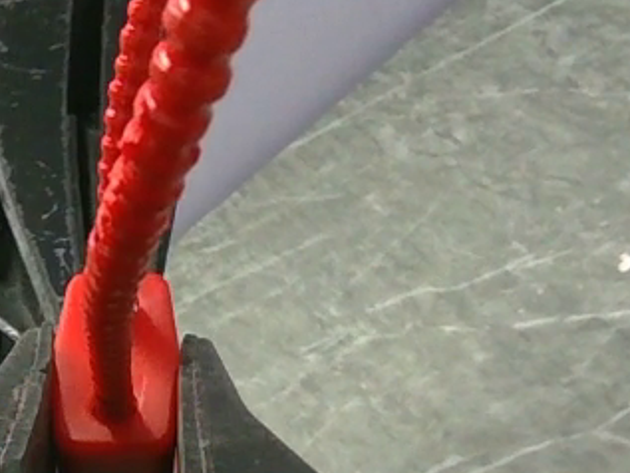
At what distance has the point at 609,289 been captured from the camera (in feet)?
1.67

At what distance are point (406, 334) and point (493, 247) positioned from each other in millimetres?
78

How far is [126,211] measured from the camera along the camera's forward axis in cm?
9.2

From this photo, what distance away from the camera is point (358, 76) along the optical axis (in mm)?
800

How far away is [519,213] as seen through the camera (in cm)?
58.0

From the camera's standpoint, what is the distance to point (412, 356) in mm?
550

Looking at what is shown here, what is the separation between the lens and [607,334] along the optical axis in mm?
492

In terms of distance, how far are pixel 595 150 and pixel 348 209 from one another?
0.586ft

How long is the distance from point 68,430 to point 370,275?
0.51 m

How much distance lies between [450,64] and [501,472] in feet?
1.17

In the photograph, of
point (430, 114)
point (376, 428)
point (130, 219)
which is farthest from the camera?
point (430, 114)

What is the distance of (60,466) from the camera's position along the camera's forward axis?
0.10 meters

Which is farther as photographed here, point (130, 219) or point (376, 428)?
point (376, 428)

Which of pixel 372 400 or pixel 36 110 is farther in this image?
pixel 372 400

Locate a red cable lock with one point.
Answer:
[116, 420]

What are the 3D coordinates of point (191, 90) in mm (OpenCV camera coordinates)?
(-12, -14, 79)

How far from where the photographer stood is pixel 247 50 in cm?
74.4

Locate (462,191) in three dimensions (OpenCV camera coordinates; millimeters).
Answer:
(97, -30, 619)
